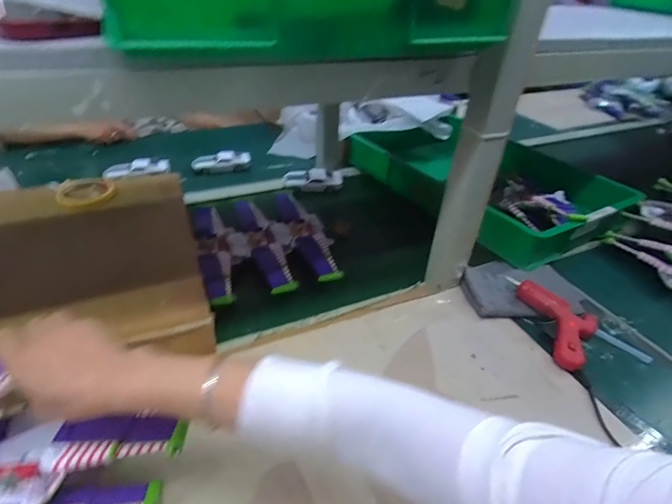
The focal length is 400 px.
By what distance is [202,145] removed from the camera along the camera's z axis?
1.089 metres

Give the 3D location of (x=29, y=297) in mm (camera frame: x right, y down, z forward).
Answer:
(-397, 59, 515)

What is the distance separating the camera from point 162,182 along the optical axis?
0.769m

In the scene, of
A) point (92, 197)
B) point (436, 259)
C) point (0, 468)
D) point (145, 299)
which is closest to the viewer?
point (0, 468)

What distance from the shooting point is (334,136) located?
907 mm

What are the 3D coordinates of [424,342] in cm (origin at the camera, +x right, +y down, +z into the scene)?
(12.1, 12.4, 54.6)

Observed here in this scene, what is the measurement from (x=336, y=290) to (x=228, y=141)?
588mm

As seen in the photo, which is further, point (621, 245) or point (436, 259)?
point (621, 245)

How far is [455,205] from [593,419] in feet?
1.025

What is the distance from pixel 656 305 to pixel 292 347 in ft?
1.953

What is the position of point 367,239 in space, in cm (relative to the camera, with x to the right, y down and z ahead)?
(6.8, -2.7, 84.5)

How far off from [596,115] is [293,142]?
4.377 feet

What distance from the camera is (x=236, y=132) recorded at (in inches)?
44.93

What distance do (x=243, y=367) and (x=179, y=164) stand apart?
678 millimetres

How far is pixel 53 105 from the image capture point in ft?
1.037

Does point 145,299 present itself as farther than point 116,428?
Yes

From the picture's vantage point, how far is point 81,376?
310mm

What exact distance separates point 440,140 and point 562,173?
295mm

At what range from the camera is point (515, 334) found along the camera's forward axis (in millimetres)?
575

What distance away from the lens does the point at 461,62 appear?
458mm

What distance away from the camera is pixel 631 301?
648 mm

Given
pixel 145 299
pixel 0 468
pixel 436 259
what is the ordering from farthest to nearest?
pixel 436 259, pixel 145 299, pixel 0 468

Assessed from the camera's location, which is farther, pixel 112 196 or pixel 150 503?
pixel 112 196
